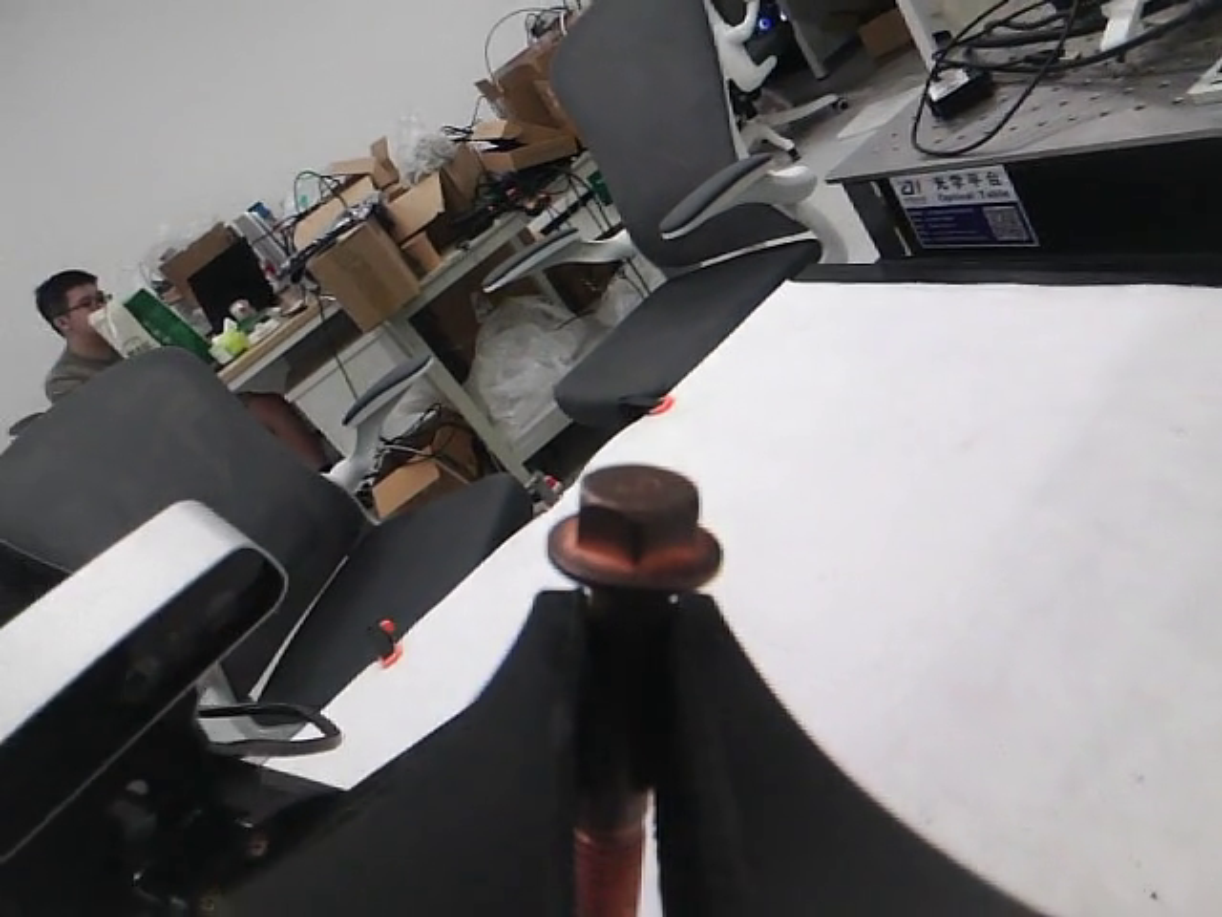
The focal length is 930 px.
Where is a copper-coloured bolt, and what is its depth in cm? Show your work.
Position in the image: (634, 535)
Edge pixels: (562, 522), (708, 533)
Size in pixels = sqrt((708 - 562)^2 + (533 - 522)^2) = 146 px
True size: about 1.6 cm
Depth = focal length * true size / size in pixels = 930 * 1.6 / 146 = 10.2 cm
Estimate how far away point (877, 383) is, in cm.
61.0
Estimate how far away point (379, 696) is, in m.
0.681
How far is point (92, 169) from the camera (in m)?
3.264
